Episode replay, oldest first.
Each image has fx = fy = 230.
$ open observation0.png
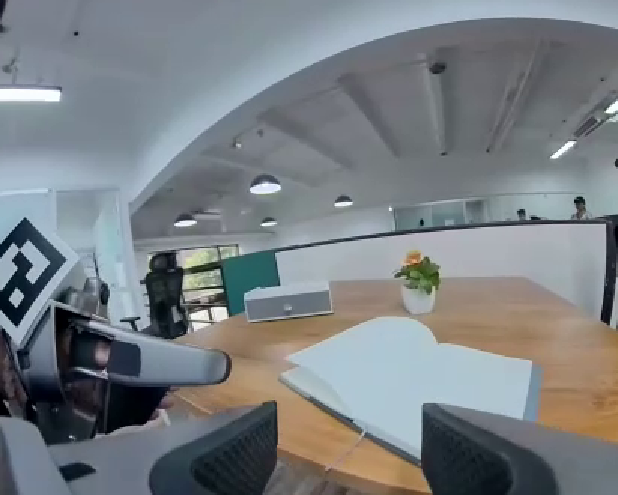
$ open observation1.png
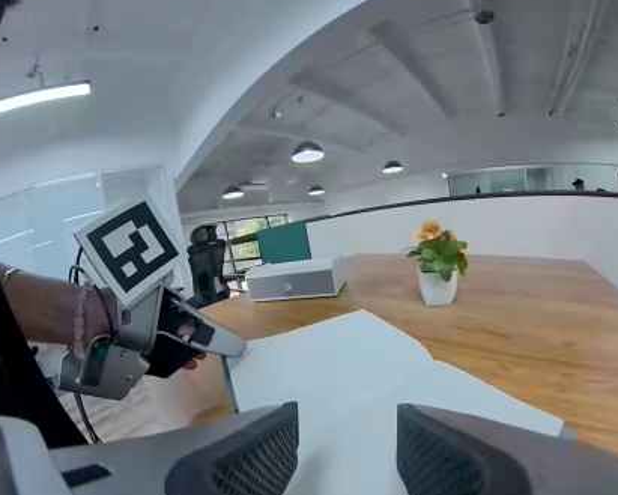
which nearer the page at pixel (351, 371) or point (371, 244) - The page at pixel (351, 371).
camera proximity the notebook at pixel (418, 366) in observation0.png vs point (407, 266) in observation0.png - The notebook at pixel (418, 366) in observation0.png.
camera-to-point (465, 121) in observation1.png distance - 14.0 feet.
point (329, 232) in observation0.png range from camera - 20.9 feet.
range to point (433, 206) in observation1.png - 2.9 feet.
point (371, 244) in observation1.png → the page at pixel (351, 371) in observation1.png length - 3.2 feet.
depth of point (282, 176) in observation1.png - 19.9 feet.
